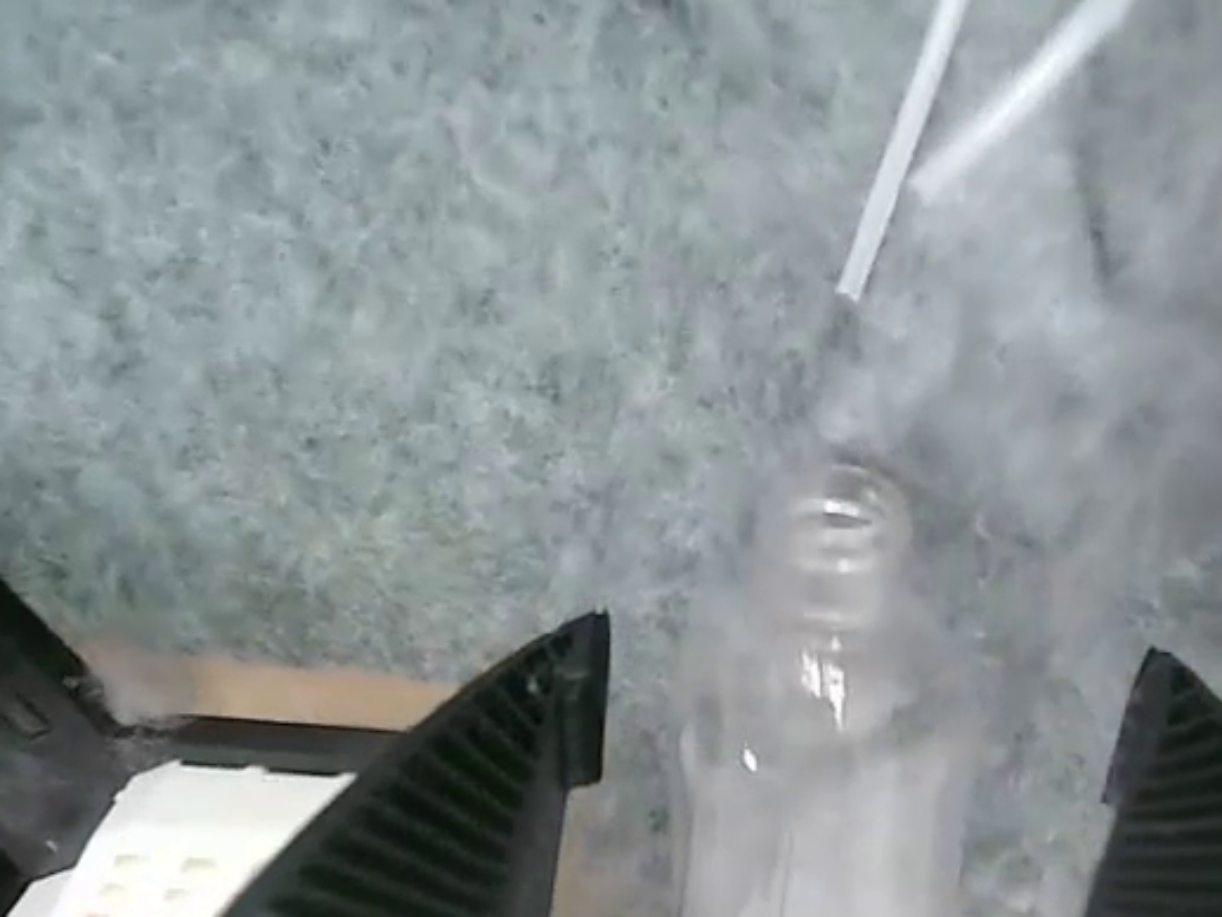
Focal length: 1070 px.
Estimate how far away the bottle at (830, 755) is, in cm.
18.5
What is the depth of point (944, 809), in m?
0.189
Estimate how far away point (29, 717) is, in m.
0.174
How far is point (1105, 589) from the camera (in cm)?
16.8
